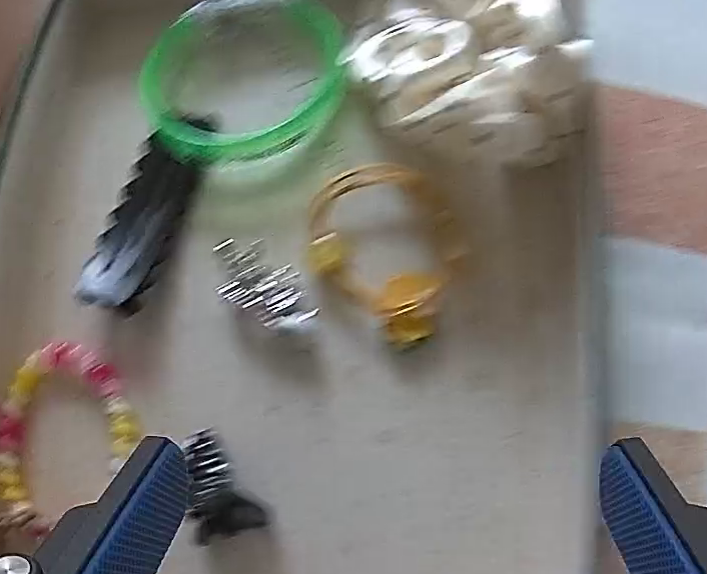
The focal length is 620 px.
what is distance of the surface at [571, 310] to the camera
(a) 9.5 cm
(b) 19.9 cm
(c) 41.7 cm
(d) 4.5 cm
=> b
Which of the surface at [310, 472] or the surface at [623, 23] is the shorter distance from the camera?
(a) the surface at [623, 23]
(b) the surface at [310, 472]
=> b
How far back from the lens is the surface at [639, 271]?
(a) 20.2 cm
(b) 11.2 cm
(c) 6.2 cm
(d) 3.4 cm
=> a
